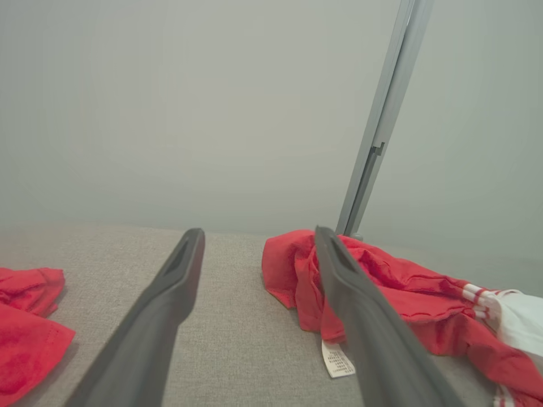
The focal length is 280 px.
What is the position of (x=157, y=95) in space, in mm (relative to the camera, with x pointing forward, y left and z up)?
(538, 226, 213)

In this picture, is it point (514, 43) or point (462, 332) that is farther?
point (514, 43)

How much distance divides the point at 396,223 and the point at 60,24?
86.6 centimetres

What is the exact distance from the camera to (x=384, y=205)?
757 millimetres

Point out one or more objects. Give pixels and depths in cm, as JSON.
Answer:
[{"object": "garment", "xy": [399, 294], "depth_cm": 24.1}]

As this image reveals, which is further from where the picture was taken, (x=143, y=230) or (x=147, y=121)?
(x=147, y=121)

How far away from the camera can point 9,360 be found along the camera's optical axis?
0.177 metres

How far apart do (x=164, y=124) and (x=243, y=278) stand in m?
0.392

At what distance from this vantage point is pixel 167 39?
50.0 centimetres

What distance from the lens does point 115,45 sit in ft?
1.593

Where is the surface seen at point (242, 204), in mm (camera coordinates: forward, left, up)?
(674, 71, -4)

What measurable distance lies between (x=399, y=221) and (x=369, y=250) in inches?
22.84

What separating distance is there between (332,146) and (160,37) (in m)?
0.419

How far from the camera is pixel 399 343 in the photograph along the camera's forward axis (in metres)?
0.064

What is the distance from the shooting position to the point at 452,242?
827mm

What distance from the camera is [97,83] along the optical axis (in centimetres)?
50.5

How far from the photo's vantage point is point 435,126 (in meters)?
0.680

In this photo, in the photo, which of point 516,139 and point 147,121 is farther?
point 516,139
